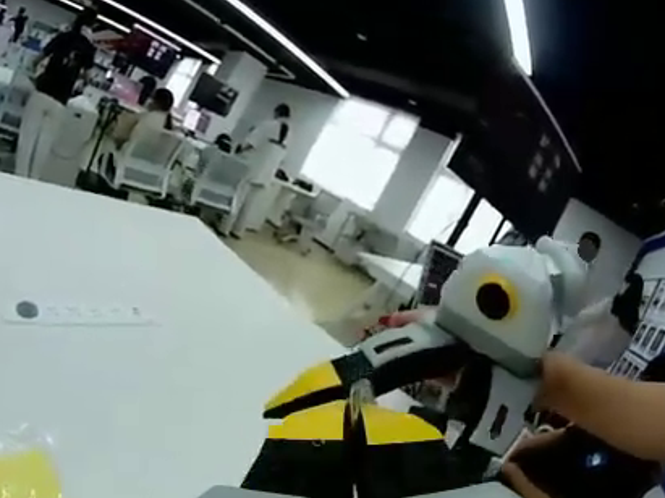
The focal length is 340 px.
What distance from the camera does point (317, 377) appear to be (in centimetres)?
19.2

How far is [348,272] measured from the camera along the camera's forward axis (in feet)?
16.937

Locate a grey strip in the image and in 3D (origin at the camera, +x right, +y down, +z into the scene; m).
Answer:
(80, 314), at (-0.411, 0.107, 0.439)

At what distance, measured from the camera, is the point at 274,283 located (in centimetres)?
332.3

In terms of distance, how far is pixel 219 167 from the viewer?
2.891 metres

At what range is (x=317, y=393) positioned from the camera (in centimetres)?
18.4

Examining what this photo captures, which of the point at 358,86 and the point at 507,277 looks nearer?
the point at 507,277

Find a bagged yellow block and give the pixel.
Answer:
(20, 495)

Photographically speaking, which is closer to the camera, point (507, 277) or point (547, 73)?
point (507, 277)

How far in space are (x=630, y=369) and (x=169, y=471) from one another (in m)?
3.245

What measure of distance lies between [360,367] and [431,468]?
0.443ft

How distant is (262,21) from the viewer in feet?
12.148

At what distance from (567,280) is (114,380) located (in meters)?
0.508

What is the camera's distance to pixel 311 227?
4.944m

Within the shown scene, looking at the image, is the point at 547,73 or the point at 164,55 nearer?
the point at 547,73

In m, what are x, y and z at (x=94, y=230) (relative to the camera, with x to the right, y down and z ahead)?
(-0.585, -0.043, 0.696)

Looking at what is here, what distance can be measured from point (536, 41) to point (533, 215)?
82.19 inches

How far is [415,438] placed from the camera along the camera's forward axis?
75 mm

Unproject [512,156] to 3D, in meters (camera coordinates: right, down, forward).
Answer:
(0.471, -0.246, 0.795)
